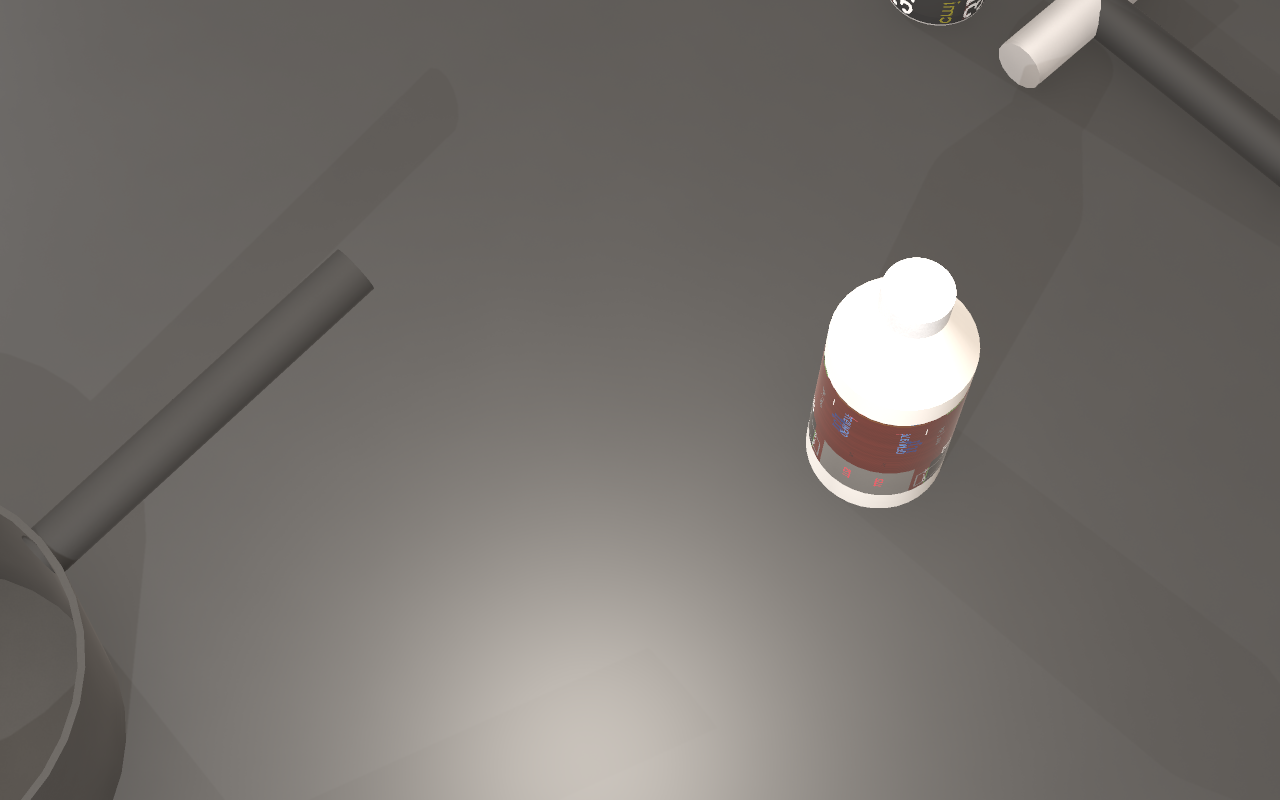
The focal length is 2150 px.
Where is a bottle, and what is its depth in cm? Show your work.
Pixel: (891, 385)
Edge pixels: (822, 358), (962, 405)
Size in the image = √((962 − 822)² + (405 − 358)²) = 148 px
Physical size ≈ 6.2 cm
Distance from the camera = focal length × physical size ÷ size in the image = 2150 × 6.2 ÷ 148 = 90.1 cm
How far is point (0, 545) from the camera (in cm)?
90.1
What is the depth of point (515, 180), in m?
1.044
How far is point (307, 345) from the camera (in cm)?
88.0
